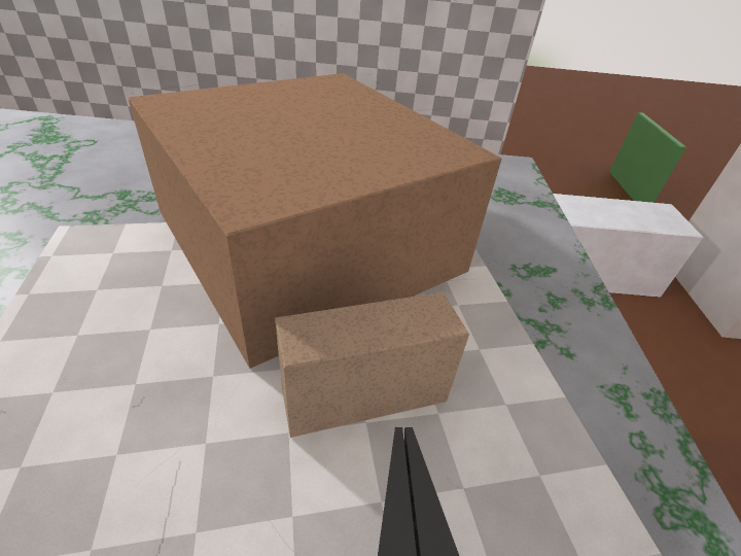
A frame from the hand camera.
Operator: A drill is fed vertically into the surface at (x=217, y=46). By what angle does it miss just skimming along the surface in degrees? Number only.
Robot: 0
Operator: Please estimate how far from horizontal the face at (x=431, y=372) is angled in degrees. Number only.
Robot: 90
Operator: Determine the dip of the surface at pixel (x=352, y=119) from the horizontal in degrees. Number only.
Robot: 0
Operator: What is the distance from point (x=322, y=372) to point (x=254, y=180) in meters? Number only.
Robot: 0.106
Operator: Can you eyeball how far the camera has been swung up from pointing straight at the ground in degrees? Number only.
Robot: 49
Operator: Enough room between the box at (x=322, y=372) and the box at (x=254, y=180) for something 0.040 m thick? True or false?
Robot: false
